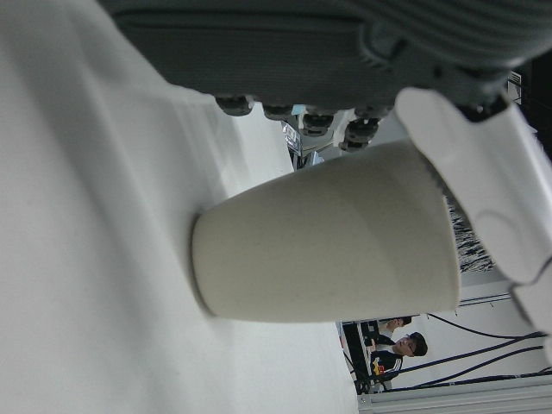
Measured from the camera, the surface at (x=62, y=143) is 11.5 cm away.
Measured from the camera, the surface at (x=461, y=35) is 6.6 cm away.
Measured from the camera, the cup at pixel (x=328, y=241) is 15.0 cm away.
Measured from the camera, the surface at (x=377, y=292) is 15.0 cm away.
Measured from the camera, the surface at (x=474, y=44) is 6.7 cm away.
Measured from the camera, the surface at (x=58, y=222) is 10.7 cm away.
